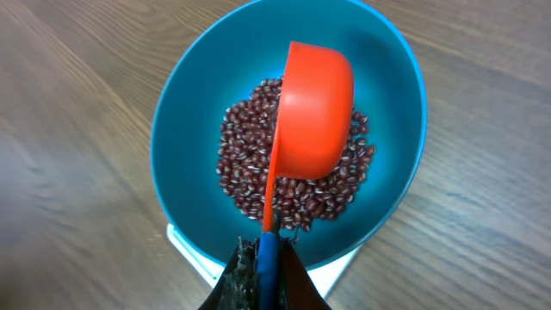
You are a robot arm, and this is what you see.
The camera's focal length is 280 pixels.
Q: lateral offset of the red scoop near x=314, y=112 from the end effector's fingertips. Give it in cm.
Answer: Estimate: 1.6 cm right.
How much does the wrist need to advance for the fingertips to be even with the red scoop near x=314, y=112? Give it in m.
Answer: 0.031 m more.
